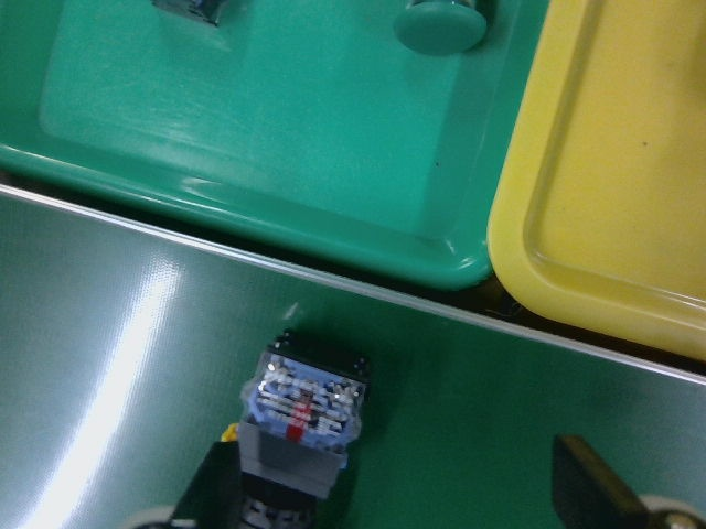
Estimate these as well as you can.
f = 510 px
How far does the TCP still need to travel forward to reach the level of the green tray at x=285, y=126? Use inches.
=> 4 inches
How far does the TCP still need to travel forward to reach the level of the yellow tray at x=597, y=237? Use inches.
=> 3 inches
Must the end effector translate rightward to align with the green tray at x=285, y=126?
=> no
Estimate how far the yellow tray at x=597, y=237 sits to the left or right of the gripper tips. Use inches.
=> 4 inches right
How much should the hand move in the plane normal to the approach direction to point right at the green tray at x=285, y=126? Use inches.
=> 2 inches left and 4 inches up
